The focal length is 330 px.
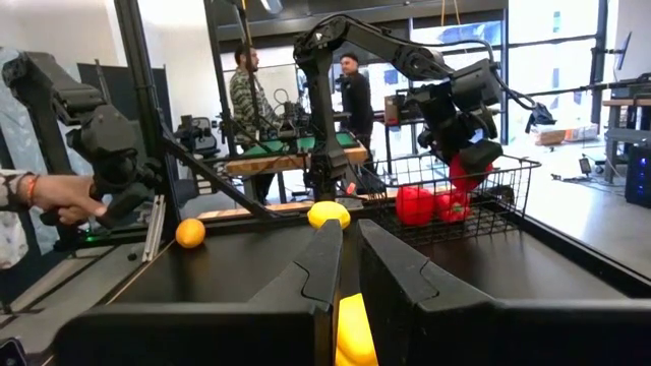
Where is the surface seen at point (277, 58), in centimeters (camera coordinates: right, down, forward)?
(-59.2, -145.3, 385.2)

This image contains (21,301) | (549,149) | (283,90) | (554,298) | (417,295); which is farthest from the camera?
(549,149)

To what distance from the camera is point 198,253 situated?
2.166ft

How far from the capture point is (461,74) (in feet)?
1.782

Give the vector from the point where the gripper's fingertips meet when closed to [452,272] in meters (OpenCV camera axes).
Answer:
(0.171, 0.113, 0.378)

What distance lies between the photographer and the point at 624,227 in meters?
2.290

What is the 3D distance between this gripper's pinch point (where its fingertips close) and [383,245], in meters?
0.025

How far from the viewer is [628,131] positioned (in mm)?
2864

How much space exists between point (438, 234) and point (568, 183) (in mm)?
3530

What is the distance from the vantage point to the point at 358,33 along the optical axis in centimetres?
63.8

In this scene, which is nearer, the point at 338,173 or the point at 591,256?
the point at 591,256

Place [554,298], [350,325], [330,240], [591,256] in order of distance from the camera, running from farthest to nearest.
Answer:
[591,256]
[554,298]
[350,325]
[330,240]

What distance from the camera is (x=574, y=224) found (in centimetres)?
243.0

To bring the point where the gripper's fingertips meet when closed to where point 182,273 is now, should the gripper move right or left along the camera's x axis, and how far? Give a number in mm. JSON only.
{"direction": "left", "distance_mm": 267}

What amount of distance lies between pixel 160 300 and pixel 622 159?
3921mm

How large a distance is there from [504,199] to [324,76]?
460mm

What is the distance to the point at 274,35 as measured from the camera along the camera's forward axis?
12.489ft

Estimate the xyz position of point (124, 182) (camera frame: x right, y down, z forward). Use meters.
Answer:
(-0.301, -0.002, 0.488)

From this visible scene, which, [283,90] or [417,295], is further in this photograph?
[283,90]

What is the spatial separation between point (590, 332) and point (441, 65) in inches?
22.79

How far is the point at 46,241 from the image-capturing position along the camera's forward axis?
8.523 feet

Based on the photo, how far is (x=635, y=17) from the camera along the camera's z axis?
346.6cm

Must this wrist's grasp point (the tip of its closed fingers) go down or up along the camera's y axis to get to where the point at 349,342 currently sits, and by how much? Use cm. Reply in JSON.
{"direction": "down", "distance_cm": 12.5}

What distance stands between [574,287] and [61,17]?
386.3 centimetres

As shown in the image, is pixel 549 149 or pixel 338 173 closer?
pixel 338 173

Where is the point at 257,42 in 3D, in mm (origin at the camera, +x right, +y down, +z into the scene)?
(-811, -1630, 3819)

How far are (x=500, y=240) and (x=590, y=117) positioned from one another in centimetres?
432.0
